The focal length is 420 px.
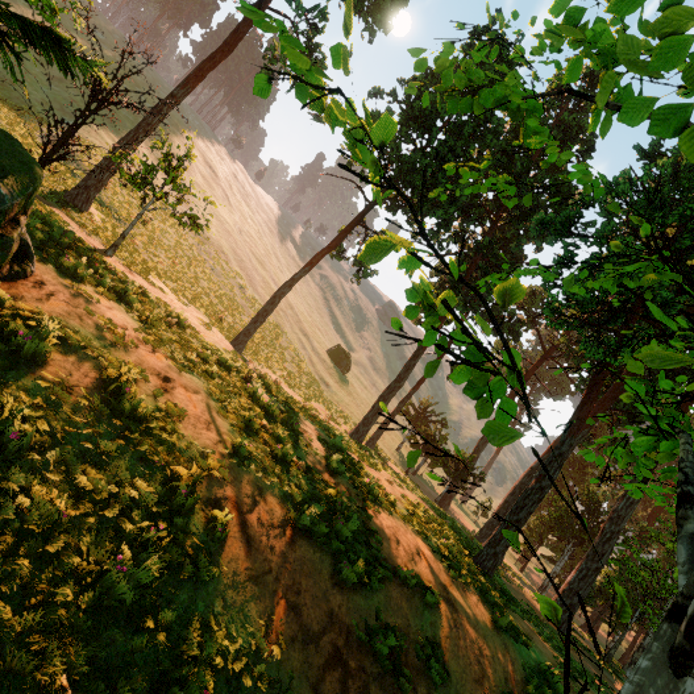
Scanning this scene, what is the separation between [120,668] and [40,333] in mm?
4814

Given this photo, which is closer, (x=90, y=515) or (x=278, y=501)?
(x=90, y=515)

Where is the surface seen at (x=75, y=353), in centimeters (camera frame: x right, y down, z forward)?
(-474, 12, 710)

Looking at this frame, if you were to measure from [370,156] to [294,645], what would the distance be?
7302mm

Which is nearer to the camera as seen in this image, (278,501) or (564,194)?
(278,501)

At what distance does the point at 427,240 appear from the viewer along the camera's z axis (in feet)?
11.2

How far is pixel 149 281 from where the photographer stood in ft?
58.4

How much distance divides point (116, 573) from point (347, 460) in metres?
9.34

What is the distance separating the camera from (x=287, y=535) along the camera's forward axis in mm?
8067

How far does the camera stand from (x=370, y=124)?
380 centimetres

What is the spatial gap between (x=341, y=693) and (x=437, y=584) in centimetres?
440

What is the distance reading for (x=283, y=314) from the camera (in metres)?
44.7

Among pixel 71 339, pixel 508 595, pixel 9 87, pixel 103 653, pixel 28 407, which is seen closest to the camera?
pixel 103 653

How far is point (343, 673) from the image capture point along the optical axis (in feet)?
23.2

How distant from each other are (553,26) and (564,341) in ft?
93.6

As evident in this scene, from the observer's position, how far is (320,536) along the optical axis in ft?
28.0

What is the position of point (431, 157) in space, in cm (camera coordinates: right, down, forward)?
(432, -986, 2247)

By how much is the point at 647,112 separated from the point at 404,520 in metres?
12.1

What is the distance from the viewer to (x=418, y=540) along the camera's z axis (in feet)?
39.7

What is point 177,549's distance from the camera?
5.77 meters

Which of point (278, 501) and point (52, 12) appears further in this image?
point (52, 12)

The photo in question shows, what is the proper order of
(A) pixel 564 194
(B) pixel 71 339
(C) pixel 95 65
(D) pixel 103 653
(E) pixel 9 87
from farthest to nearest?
(E) pixel 9 87 → (A) pixel 564 194 → (B) pixel 71 339 → (C) pixel 95 65 → (D) pixel 103 653

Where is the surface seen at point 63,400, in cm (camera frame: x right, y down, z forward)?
(-420, 80, 600)
